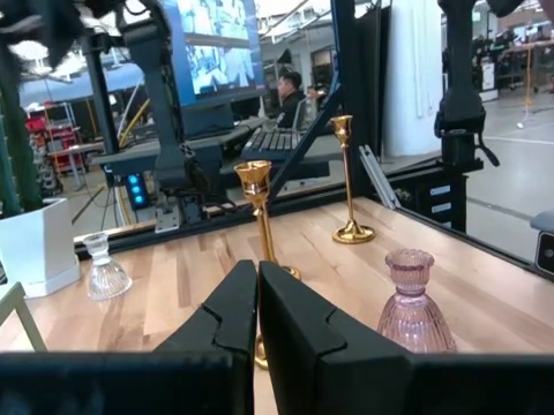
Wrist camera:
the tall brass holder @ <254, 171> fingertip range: 24.3 centimeters
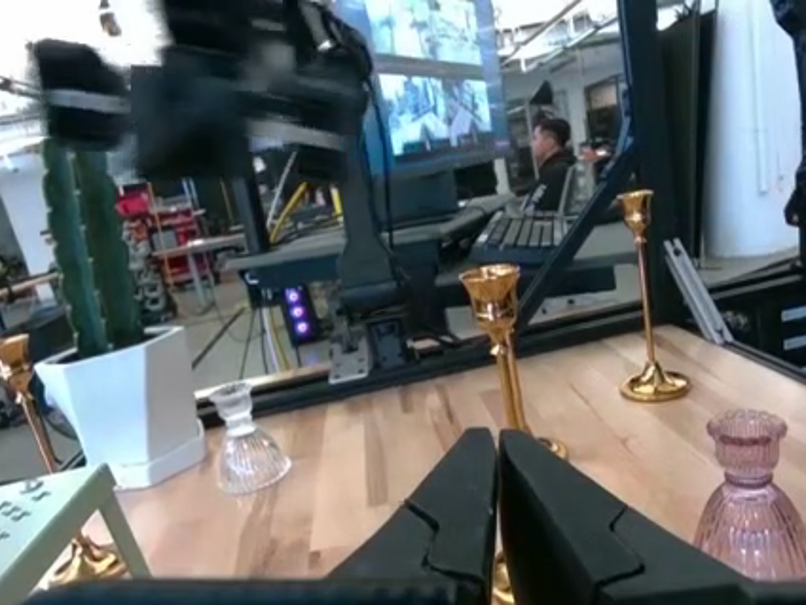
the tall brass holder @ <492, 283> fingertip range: 24.4 centimeters
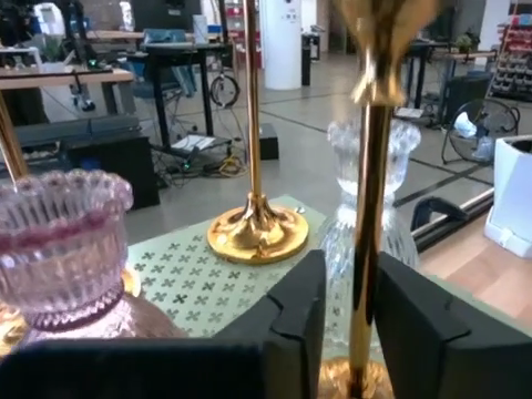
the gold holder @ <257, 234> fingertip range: 12.2 centimeters
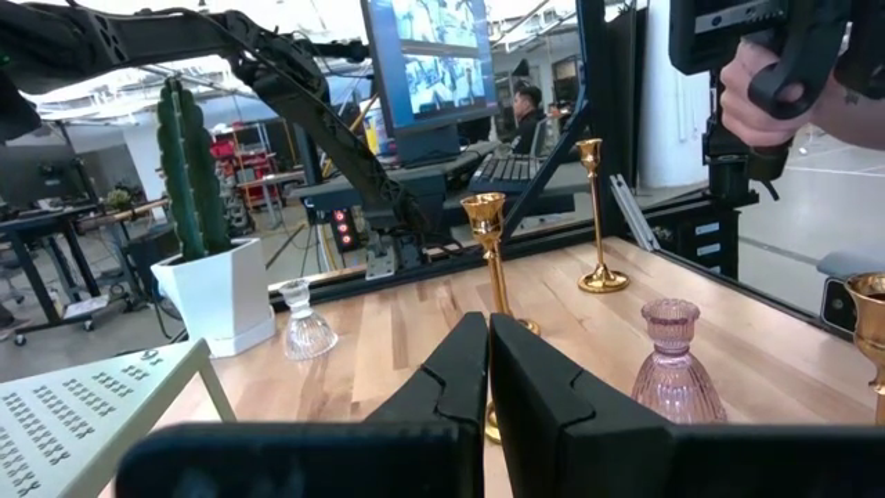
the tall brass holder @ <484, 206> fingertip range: 24.9 centimeters
